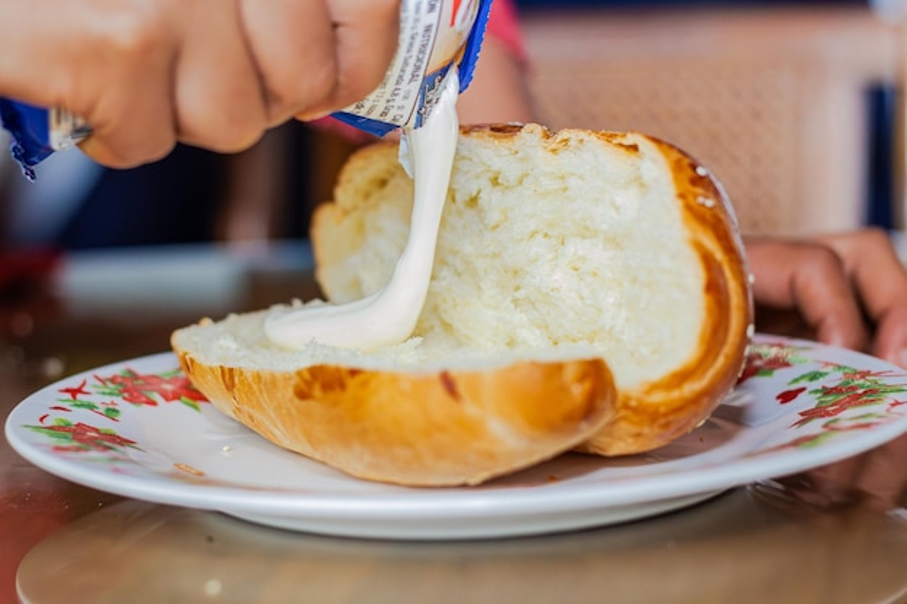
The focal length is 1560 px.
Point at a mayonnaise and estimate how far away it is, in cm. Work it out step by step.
Location: (413, 259)
Edge pixels: (341, 346), (457, 74)
Size in pixels = √((457 − 341)² + (346 − 74)²) = 296 px
True size ≈ 7.0 cm
Depth = focal length × true size ÷ size in pixels = 1560 × 7.0 ÷ 296 = 36.9 cm
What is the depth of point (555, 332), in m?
0.380
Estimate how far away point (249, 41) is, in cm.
28.4
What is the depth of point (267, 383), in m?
0.354
